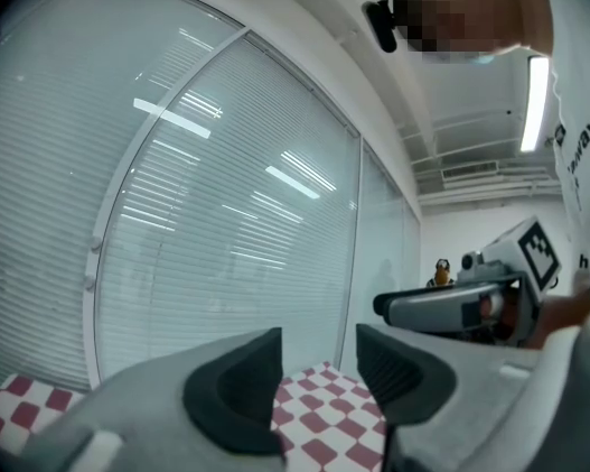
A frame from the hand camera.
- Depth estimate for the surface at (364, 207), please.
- 1134 mm
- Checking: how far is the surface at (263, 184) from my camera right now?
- 654 mm
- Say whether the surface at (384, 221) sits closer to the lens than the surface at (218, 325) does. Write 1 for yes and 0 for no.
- 0
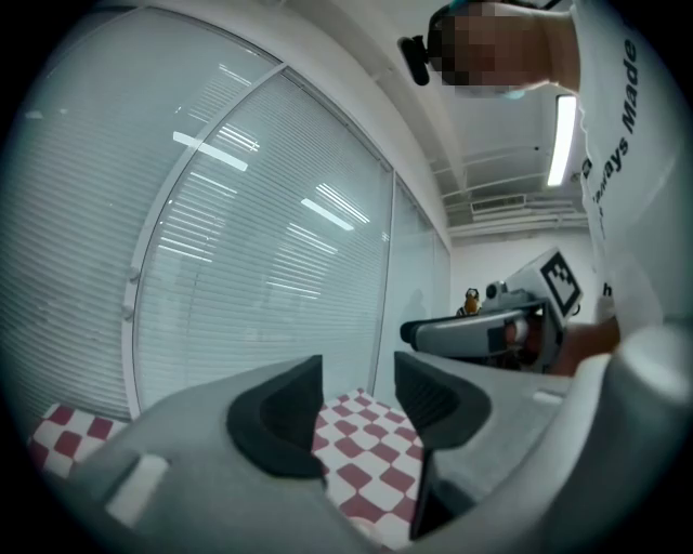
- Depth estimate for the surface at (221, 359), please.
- 381 mm
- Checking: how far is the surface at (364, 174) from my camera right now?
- 958 mm
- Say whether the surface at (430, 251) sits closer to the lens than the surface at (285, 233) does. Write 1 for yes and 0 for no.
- 0
